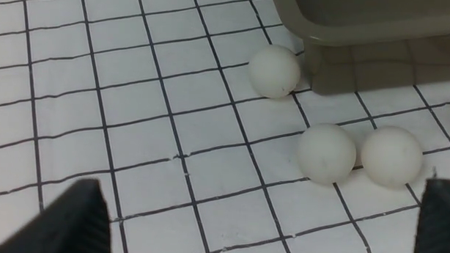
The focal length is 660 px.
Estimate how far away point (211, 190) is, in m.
0.444
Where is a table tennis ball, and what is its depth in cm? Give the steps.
Pixel: (324, 147)
Opposite edges: (326, 124), (326, 184)
Size in the image = 184 - 124 = 60 px
Real size: about 4.0 cm
Depth = focal length * real size / size in the image = 660 * 4.0 / 60 = 44.0 cm
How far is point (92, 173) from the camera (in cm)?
45.0
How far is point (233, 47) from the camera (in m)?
0.547
